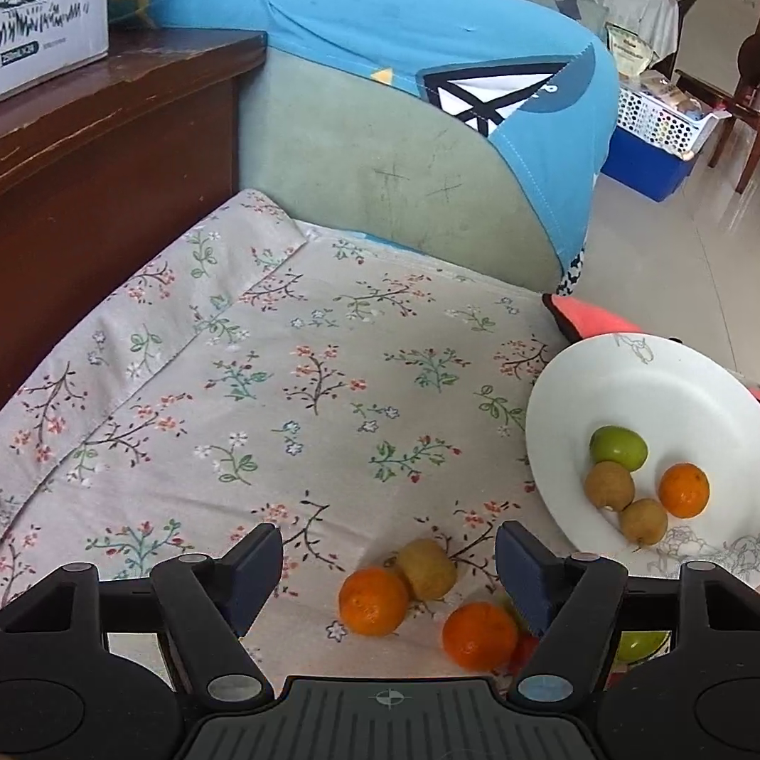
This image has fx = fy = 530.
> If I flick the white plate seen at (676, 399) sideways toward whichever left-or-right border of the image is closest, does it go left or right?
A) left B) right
B)
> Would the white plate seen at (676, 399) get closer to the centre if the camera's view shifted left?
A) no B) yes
A)
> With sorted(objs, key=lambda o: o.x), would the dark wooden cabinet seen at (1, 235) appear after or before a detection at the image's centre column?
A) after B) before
B)
